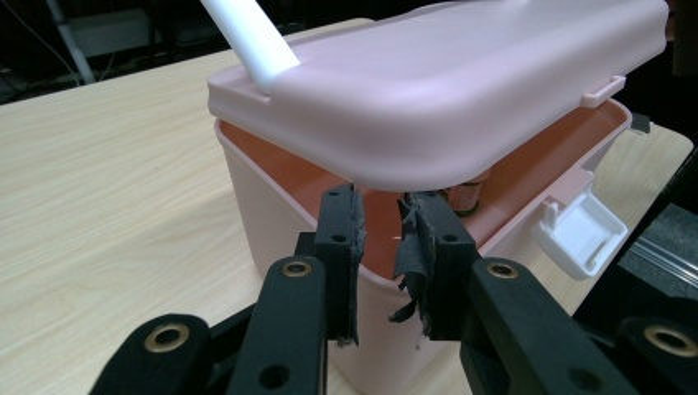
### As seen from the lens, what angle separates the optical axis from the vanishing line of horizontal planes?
43°

